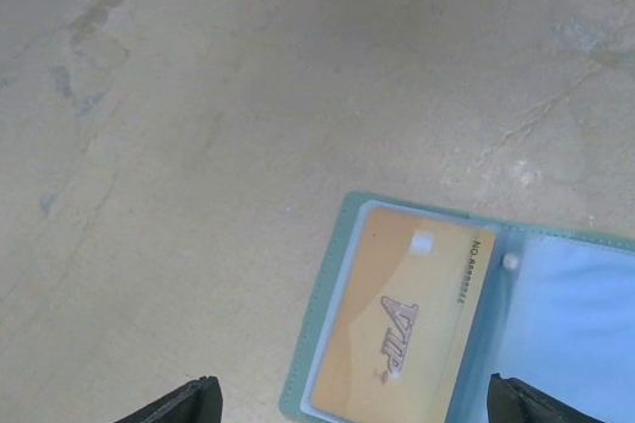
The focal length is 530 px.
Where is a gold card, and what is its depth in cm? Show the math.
Pixel: (392, 356)
Opposite edges: (340, 306), (466, 342)
Size in the image = sqrt((466 - 340)**2 + (342 - 306)**2) = 131 px
Real size ~ 5.3 cm
Distance from the camera = focal length * real size / size in the image = 530 * 5.3 / 131 = 21.4 cm
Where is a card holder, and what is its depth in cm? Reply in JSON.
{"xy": [609, 321], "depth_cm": 18.4}
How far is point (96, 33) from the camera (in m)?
0.371
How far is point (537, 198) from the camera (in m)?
0.215
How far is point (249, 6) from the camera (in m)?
0.312
